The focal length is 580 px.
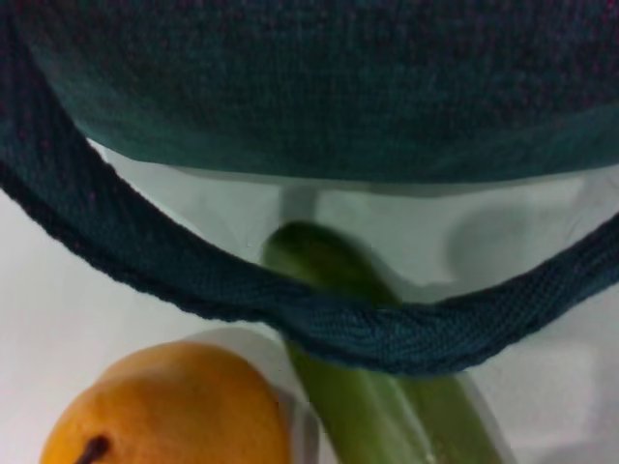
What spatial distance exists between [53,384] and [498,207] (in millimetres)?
198

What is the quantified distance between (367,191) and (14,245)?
0.516ft

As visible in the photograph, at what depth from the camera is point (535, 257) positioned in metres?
0.23

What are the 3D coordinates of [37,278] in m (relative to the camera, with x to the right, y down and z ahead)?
(-0.122, 0.019, 0.258)

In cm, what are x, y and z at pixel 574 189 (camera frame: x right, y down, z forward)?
(9.8, -1.7, 22.6)

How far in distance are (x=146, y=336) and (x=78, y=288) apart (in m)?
0.04

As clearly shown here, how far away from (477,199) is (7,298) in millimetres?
204

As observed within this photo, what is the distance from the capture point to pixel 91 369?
0.817ft

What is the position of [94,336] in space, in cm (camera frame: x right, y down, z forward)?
(-9.4, 4.4, 25.0)

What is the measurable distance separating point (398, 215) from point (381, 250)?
0.053 ft

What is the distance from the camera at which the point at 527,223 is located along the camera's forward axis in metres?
0.23

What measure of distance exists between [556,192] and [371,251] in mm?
74

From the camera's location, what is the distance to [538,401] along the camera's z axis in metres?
0.21

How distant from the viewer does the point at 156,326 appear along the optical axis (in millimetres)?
248

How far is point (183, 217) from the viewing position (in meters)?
0.25

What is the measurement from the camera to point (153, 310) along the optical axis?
9.79 inches

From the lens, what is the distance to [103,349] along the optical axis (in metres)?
0.25

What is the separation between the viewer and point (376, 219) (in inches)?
9.36
